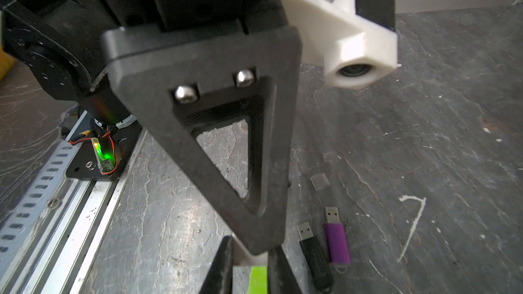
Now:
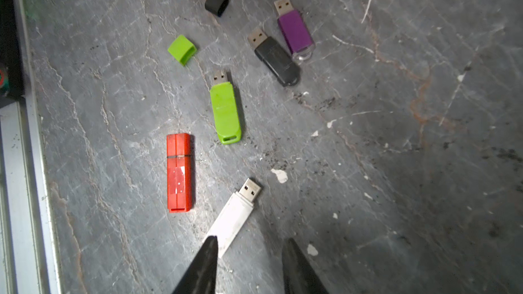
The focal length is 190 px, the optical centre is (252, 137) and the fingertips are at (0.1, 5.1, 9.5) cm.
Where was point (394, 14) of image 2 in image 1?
[429, 269]
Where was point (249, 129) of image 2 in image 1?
out of view
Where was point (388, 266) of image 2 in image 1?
out of view
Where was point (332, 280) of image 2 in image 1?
out of view
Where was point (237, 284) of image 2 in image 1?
out of view
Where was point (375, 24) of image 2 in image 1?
[410, 270]
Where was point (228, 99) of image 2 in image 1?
[264, 277]
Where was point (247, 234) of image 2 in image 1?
out of view
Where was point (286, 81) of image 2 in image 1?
[320, 286]
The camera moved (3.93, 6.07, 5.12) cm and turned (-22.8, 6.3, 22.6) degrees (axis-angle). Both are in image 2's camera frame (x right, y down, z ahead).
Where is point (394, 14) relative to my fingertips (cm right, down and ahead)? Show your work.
Match in image 1: (429, 269)
Lens distortion: small, but non-square pixels can throw off triangulation
Depth by eye ≈ 14.8 cm
Right of the camera ≈ 11.1 cm
Down from the camera ≈ -9.0 cm
Offset = (right, down, depth) - fingertips = (11.1, -9.0, 14.8) - (0.1, 5.1, 9.5) = (11.0, -14.1, 5.3) cm
Between the fingers? no
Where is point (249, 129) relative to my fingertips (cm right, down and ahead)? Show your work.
Match in image 1: out of view, so can't triangulate
Depth by eye ≈ 15.0 cm
Right of the camera = (x - centre x) · depth / focal length = (249 - 252) · 15.0 / 190 = -0.2 cm
Down from the camera = (y - centre y) · depth / focal length = (129 - 137) · 15.0 / 190 = -0.6 cm
Offset = (right, down, depth) - fingertips = (-0.2, -0.6, 15.0) - (0.1, 5.1, 9.5) = (-0.3, -5.7, 5.5) cm
Between the fingers? no
